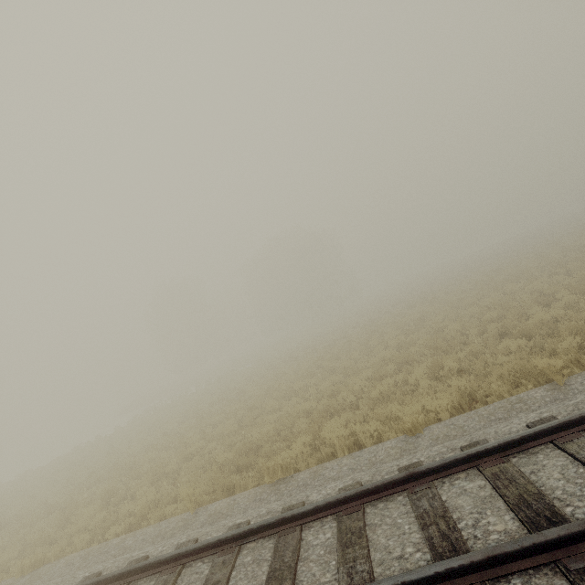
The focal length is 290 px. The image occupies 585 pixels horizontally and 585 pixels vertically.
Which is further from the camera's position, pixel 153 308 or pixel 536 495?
pixel 153 308

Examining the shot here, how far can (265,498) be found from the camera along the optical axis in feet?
20.0

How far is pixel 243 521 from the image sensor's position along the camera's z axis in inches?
209

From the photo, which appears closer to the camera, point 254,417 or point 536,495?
point 536,495

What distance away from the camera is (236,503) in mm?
6406

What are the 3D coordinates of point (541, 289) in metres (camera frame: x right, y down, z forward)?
(11.15, -0.14, 13.09)

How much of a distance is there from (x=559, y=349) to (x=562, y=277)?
8.66 m

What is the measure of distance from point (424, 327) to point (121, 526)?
47.7 feet

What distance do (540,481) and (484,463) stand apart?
25.8 inches

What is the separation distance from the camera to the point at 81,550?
7.51 metres

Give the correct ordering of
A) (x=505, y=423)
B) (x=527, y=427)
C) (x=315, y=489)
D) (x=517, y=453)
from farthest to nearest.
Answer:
(x=315, y=489) > (x=505, y=423) > (x=527, y=427) > (x=517, y=453)

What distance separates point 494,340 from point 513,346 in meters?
1.86

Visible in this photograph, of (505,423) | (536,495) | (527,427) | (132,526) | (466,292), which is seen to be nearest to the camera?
(536,495)

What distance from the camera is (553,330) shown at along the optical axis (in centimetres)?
877

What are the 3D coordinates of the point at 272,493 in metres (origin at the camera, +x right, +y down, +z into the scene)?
(-0.42, 4.24, 6.18)

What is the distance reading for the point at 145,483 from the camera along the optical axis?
1005 centimetres

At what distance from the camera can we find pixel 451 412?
670cm

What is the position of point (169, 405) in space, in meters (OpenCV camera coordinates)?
(-11.03, 10.12, 26.23)

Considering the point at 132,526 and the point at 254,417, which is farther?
the point at 254,417

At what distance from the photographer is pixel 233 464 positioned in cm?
898

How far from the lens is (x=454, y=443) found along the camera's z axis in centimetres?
507
